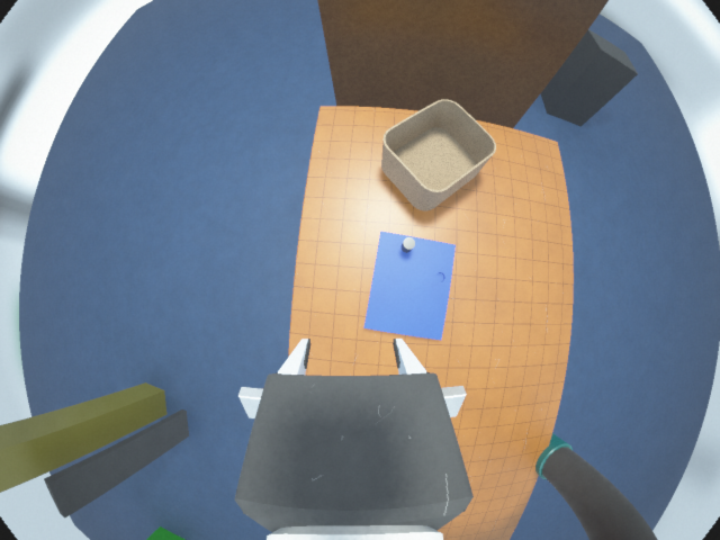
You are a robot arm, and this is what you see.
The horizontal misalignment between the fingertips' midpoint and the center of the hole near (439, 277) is 13.2 cm.
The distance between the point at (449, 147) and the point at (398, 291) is 27.7 cm.
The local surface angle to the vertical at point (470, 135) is 0°.
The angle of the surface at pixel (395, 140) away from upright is 0°.
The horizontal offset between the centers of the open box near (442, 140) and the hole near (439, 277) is 19.8 cm.
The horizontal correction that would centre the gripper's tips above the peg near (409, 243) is 12.3 cm.
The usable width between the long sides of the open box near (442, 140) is 11.9 cm.
